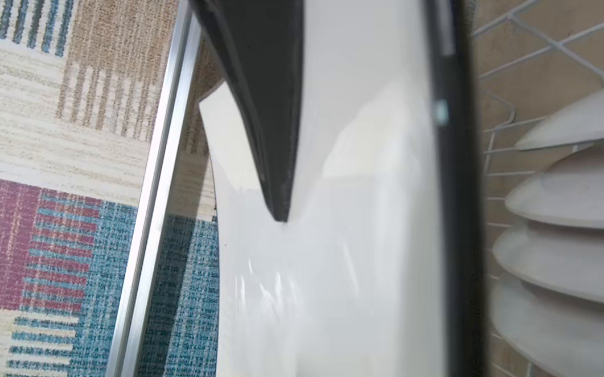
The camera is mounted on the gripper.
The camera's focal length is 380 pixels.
The spot at pixel (37, 228) is farther from the camera than the spot at pixel (595, 186) by thirty-one centimetres.
The spot at pixel (508, 234) is farther from the camera than the spot at pixel (280, 149) by eight centimetres.
The spot at pixel (212, 143) is farther from the camera than the spot at pixel (271, 198) by five centimetres.
In the real scene, the spot at pixel (271, 198) and the spot at pixel (212, 143) are separated by six centimetres, point to point.
The spot at pixel (289, 69) lies at roughly nine centimetres from the camera.
